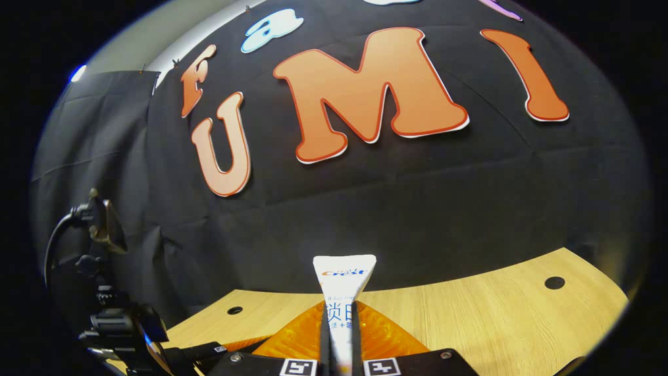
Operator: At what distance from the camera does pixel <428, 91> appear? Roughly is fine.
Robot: 0.34 metres
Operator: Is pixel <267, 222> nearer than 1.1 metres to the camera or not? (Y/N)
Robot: Y
